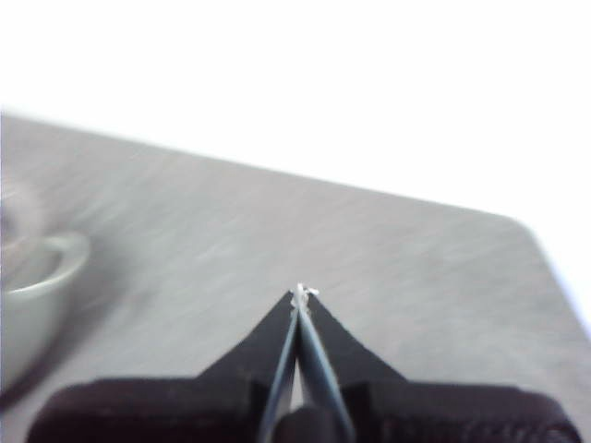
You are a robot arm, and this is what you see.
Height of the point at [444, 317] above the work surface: 0.0 centimeters
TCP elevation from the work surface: 30.0 centimeters
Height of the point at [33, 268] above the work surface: 11.5 centimeters
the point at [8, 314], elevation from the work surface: 10.0 centimeters
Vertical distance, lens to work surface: 39.8 centimeters
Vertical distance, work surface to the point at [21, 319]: 8.4 centimeters
